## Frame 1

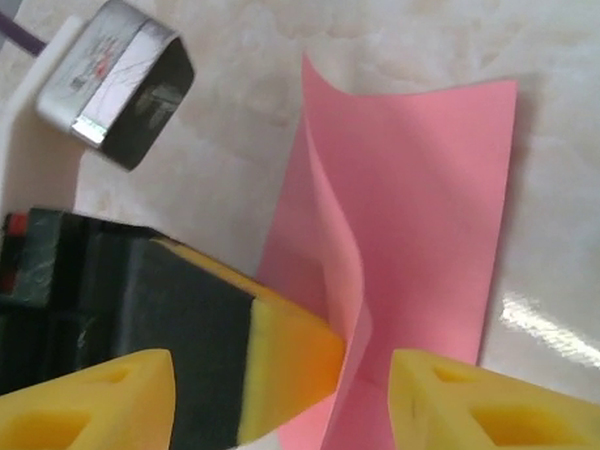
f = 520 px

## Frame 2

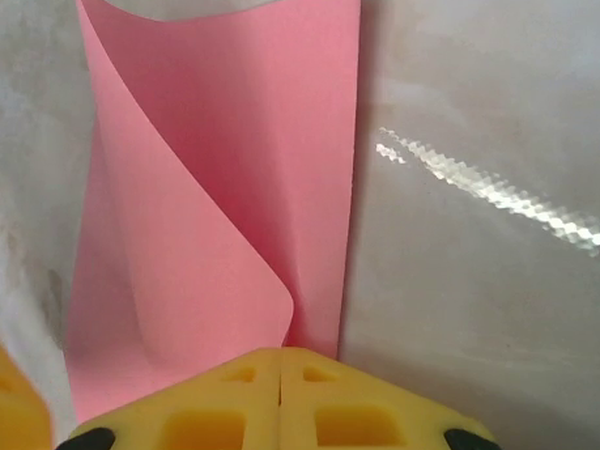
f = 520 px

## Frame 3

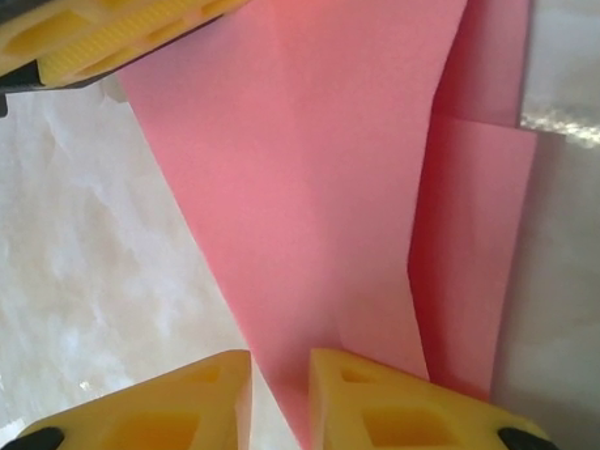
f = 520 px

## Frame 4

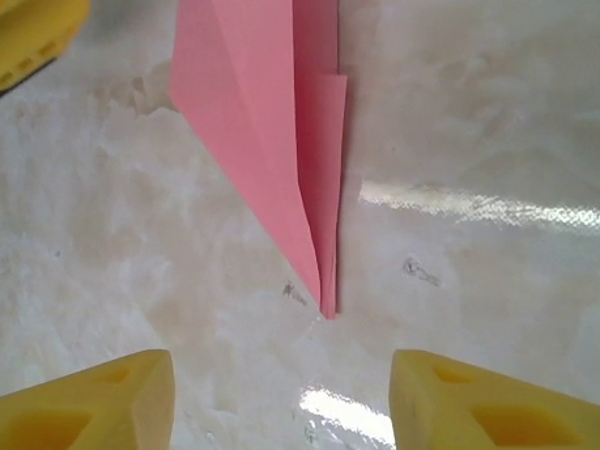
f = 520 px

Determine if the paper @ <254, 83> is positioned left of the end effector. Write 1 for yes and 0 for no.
1
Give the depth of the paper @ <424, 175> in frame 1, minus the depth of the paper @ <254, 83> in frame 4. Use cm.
-2.6cm.
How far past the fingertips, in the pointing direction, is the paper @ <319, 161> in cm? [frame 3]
1.5cm.
